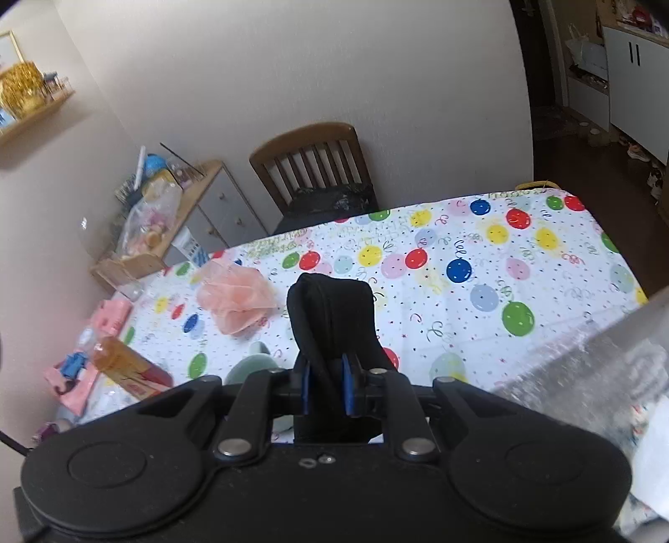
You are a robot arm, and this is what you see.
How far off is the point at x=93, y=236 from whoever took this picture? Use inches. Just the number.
30.8
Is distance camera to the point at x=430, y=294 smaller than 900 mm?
yep
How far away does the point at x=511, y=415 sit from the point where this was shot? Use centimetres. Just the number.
6.8
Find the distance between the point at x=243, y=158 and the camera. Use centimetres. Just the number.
114.8
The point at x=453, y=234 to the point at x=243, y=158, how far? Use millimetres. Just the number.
973
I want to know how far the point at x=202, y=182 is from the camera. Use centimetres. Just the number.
105.5
